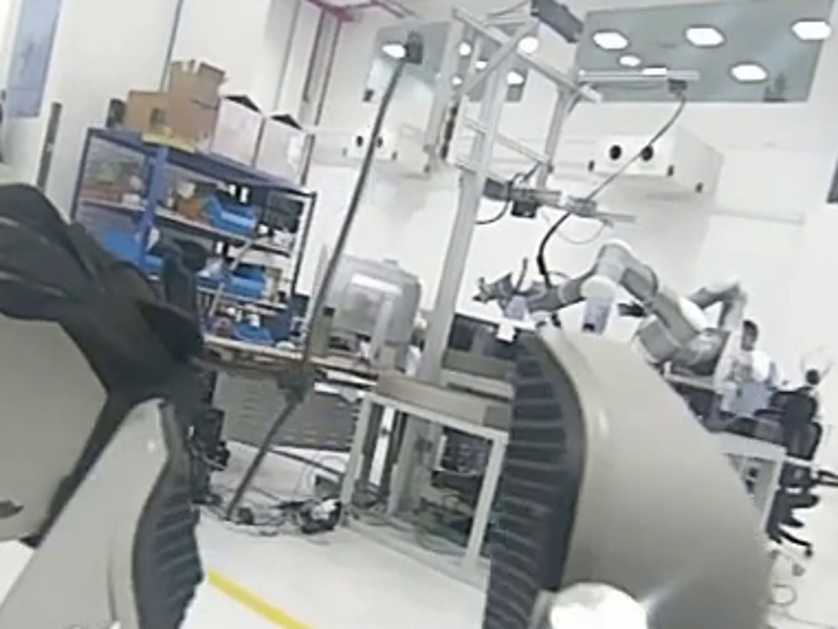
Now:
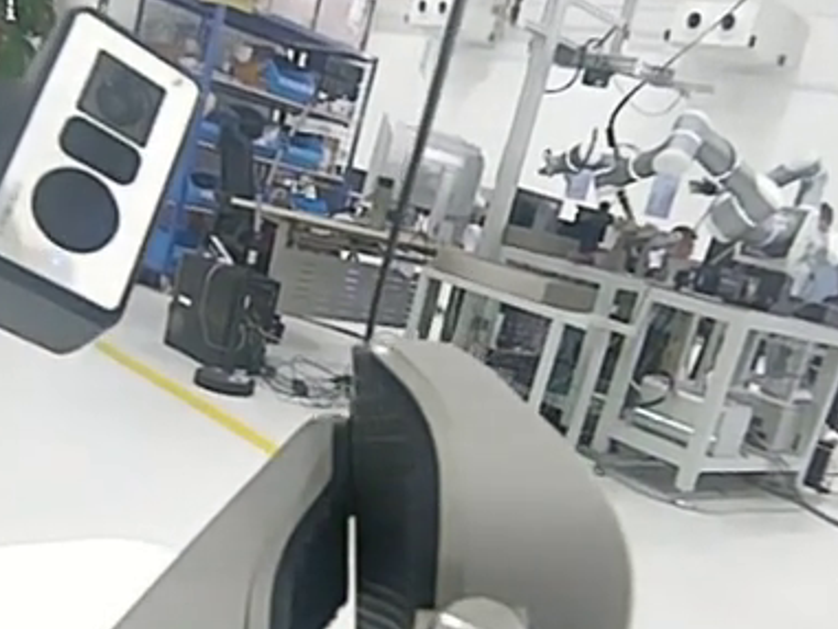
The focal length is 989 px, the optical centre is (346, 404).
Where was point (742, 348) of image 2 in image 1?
hidden
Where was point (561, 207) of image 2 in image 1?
[498, 330]
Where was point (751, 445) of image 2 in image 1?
hidden
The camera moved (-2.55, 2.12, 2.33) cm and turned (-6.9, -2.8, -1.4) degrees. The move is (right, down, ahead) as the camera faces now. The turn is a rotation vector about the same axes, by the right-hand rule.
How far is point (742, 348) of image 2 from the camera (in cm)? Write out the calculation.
Same point in image 1: hidden, so can't triangulate
Depth by eye ≈ 382.4 cm
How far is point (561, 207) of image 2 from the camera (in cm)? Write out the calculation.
Same point in image 1: (498, 330)
Lens distortion: small
Without the rotation = (498, 330) rotated by (6.9, 2.8, 1.4) degrees = (554, 212)
Shift in x = 554 − 561 = -7 px, too small to triangulate
Depth by eye ≈ 453.7 cm
